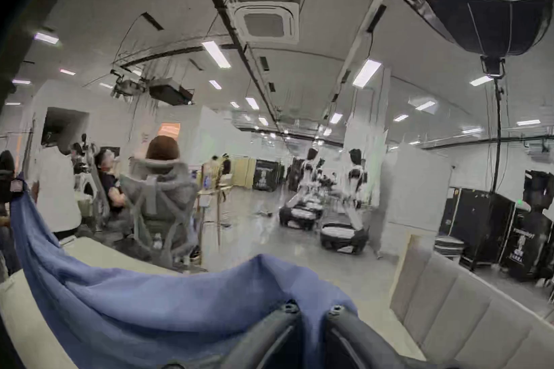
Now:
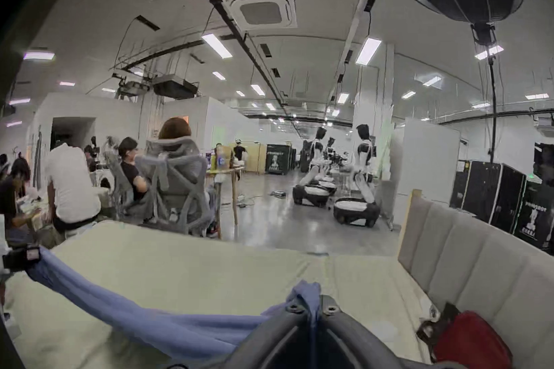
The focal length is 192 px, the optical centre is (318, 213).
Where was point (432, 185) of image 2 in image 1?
[422, 212]
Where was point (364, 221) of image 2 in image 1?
[351, 248]
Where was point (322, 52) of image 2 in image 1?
[320, 70]
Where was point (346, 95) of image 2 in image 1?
[340, 116]
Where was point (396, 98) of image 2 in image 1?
[389, 121]
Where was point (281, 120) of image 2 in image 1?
[272, 135]
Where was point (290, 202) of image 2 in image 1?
[276, 223]
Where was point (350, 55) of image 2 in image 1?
[348, 75]
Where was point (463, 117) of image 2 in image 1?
[453, 142]
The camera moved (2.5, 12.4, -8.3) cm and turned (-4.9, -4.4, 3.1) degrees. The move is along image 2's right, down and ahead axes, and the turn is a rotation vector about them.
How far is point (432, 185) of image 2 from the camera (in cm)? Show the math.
Match in image 1: (422, 212)
Lens distortion: too large to triangulate
Estimated depth ~ 266.4 cm
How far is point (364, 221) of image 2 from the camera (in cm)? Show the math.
Match in image 1: (351, 248)
Lens distortion: small
Without the rotation = (351, 248) rotated by (4.9, 4.4, -3.1) degrees = (367, 229)
Disparity in y = 229 - 221 = 8 px, too small to triangulate
Estimated depth ~ 289.1 cm
